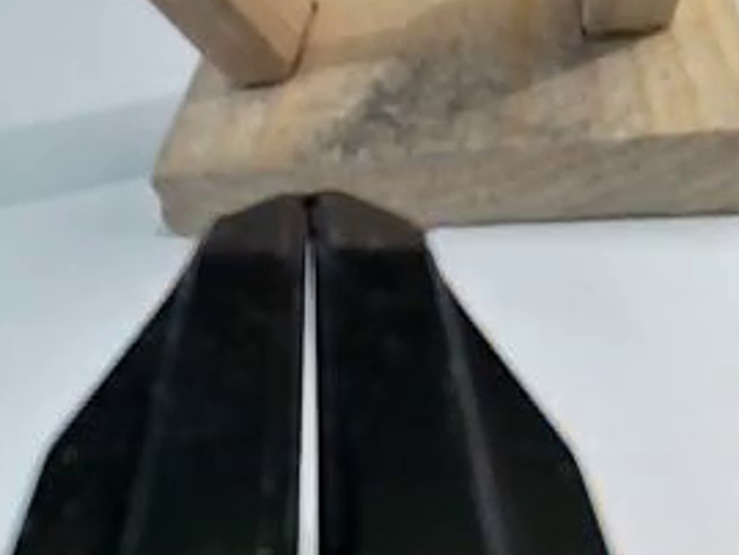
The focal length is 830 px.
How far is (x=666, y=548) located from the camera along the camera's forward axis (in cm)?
15.1

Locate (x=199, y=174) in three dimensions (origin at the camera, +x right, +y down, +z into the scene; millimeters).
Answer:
(-41, -25, 198)

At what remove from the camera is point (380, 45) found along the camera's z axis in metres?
0.212

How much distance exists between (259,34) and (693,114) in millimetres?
99

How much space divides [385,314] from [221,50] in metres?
0.144

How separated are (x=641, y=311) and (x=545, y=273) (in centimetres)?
2.1

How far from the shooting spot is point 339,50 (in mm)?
215

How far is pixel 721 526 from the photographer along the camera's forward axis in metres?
0.151

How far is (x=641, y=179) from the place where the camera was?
7.19 inches

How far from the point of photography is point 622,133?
175 millimetres

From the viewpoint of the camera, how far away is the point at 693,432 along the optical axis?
16.2 cm

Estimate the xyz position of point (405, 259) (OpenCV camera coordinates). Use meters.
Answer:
(0.003, -0.002, 0.081)

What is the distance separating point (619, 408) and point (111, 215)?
145 mm

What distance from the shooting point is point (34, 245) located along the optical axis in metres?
0.233

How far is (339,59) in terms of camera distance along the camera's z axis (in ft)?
0.698

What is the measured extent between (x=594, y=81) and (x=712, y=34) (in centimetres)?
2.7

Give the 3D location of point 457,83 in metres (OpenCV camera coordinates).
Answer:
(0.021, -0.046, 0.195)
